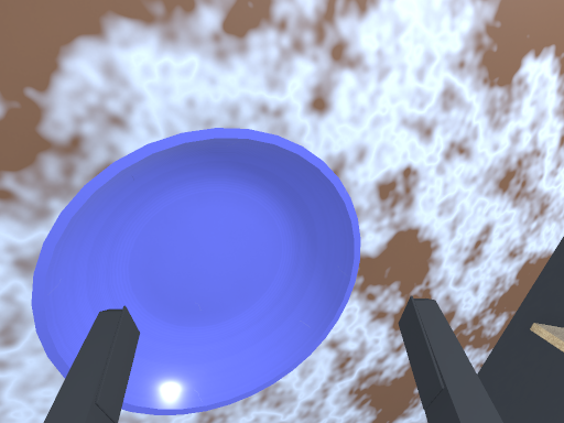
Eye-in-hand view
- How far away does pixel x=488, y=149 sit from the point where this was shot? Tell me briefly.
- Roughly 0.191m from the viewpoint.
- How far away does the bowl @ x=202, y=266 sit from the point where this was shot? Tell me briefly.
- Roughly 0.145m from the viewpoint.
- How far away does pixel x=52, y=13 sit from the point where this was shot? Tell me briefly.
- Roughly 0.101m from the viewpoint.
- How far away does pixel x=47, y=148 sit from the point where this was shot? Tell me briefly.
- Roughly 0.113m from the viewpoint.
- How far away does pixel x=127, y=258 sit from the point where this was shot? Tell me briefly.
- Roughly 0.132m from the viewpoint.
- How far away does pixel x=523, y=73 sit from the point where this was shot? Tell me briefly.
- Roughly 0.181m from the viewpoint.
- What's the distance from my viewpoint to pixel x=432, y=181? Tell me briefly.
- About 0.184m from the camera.
